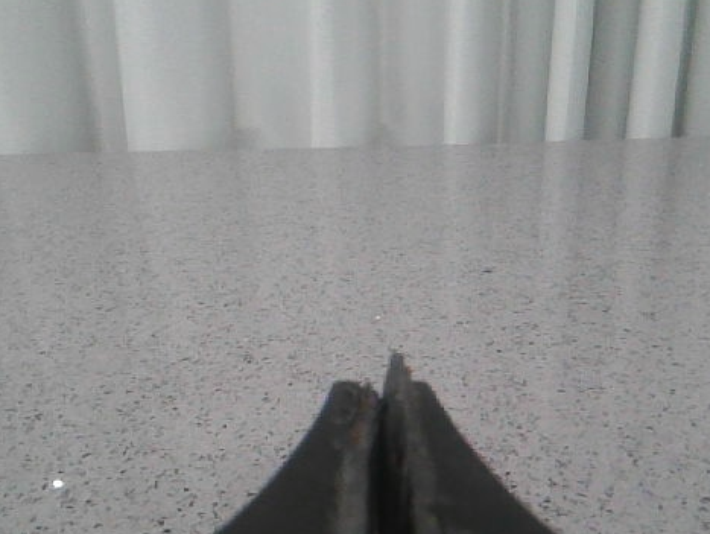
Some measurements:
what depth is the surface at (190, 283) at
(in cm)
Approximately 42.2 cm
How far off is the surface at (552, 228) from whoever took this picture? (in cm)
Approximately 49.4 cm
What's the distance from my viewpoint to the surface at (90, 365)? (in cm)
Approximately 33.7 cm
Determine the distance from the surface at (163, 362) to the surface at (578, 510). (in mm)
Approximately 190 mm
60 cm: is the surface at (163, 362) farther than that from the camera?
No
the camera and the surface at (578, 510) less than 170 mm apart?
No
